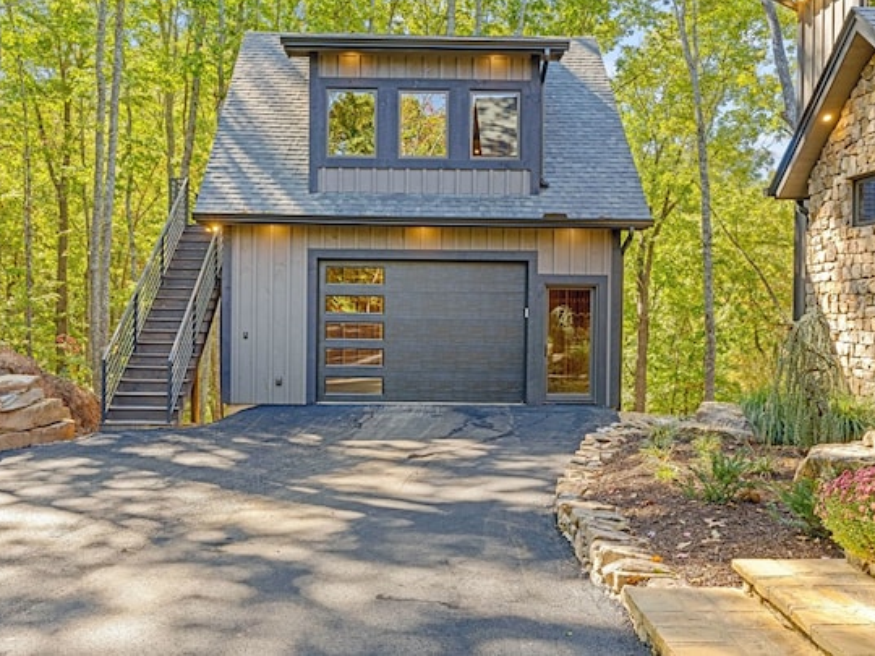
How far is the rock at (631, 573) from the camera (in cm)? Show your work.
Endpoints: (600, 582), (666, 565)
Real size ≈ 33.6 cm
Size in the image = √((666 - 600)² + (582 - 565)²) = 68 px
Focal length ≈ 750 px
Depth = focal length × real size / size in the image = 750 × 33.6 / 68 = 370.6 cm
